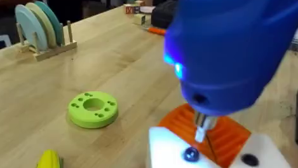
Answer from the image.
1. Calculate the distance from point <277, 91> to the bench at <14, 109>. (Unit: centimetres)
About 56.3 centimetres.
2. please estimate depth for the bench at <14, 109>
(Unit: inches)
About 16.3 inches.
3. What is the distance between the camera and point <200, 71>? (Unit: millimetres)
About 109 millimetres.
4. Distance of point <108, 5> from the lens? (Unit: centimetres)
About 251.5 centimetres.
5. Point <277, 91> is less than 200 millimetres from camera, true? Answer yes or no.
No.
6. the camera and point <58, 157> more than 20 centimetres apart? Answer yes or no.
Yes.
